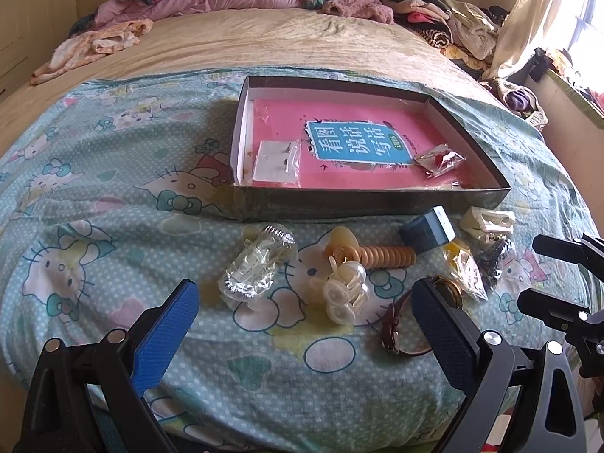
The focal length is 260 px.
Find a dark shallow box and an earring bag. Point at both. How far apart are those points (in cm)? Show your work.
Dark shallow box: at (367, 198), depth ≈ 20.3 cm
Earring bag: at (275, 161), depth ≈ 24.6 cm
Difference across the image ≈ 8.5 cm
Depth difference = 24.6 - 20.3 = 4.3 cm
Total distance = sqrt(difference across the image^2 + depth difference^2) = sqrt(8.5^2 + 4.3^2) = 9.5 cm
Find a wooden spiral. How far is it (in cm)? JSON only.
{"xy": [383, 256], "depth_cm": 19.9}
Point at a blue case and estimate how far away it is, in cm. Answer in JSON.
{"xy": [427, 229], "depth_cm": 19.3}
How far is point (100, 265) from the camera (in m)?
0.16
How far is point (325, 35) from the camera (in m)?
0.71
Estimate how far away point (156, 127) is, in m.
0.27
